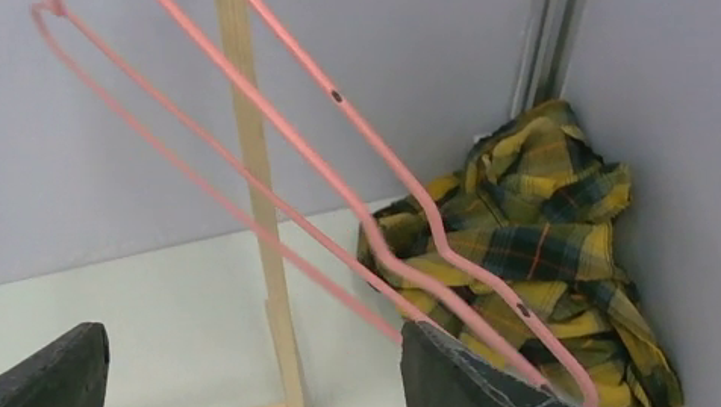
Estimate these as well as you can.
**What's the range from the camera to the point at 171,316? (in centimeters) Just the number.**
67.1

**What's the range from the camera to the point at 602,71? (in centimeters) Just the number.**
62.2

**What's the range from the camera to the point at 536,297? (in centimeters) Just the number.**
55.3

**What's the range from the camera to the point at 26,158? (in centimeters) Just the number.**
60.8

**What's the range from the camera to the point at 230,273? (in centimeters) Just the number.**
71.3

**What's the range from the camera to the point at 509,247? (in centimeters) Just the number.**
55.4

